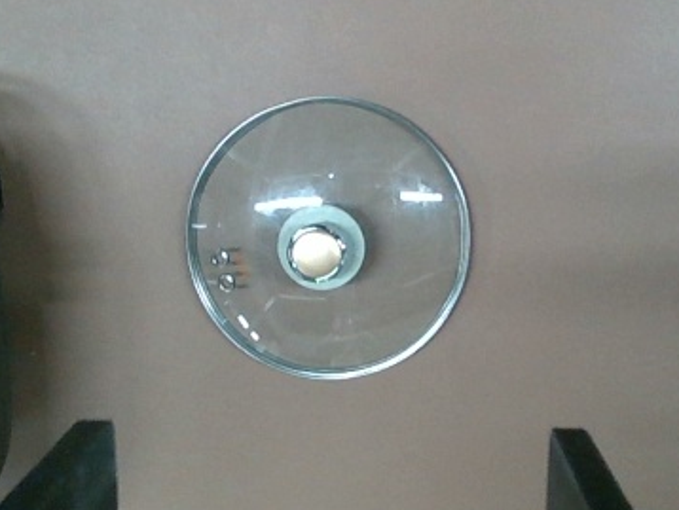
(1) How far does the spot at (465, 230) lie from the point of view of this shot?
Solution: Approximately 0.612 m.
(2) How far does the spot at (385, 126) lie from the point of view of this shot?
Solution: Approximately 0.605 m.
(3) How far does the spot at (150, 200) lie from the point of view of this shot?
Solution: Approximately 0.637 m.
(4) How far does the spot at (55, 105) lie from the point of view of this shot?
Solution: Approximately 0.630 m.
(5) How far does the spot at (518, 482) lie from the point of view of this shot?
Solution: Approximately 0.651 m.
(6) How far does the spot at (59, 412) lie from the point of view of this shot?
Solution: Approximately 0.681 m.
